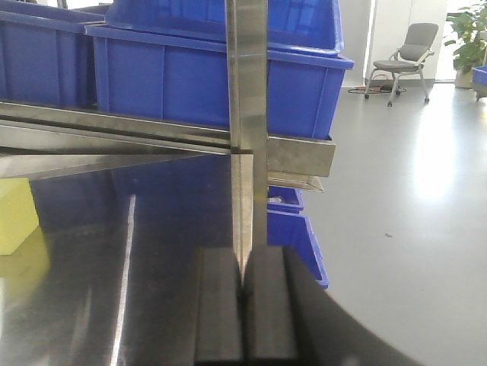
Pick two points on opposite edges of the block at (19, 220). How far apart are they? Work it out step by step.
Physical size ≈ 6.9 cm
Endpoints: (19, 178), (19, 245)
Size in pixels = 245 - 178 = 67 px
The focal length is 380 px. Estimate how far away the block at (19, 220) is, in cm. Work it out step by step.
Depth = focal length × physical size / size in pixels = 380 × 6.9 / 67 = 39.1 cm
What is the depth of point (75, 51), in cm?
68.0
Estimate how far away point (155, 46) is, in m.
0.639
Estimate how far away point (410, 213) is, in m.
2.012
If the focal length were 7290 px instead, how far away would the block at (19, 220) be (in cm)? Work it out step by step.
Depth = focal length × physical size / size in pixels = 7290 × 6.9 / 67 = 750.8 cm
